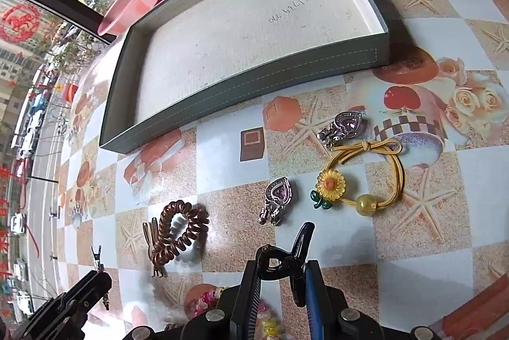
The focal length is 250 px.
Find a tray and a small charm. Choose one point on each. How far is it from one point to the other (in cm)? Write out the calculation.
Tray: at (286, 15), depth: about 18.0 cm
Small charm: at (279, 191), depth: about 16.5 cm
Offset in the image plane: about 16.8 cm
Depth offset = 18.0 - 16.5 = 1.5 cm
Straight-line distance = sqrt(offset in the image plane^2 + depth offset^2) = sqrt(16.8^2 + 1.5^2) = 16.9 cm
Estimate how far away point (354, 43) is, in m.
0.13
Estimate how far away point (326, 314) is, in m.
0.07
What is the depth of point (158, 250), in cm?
19.2
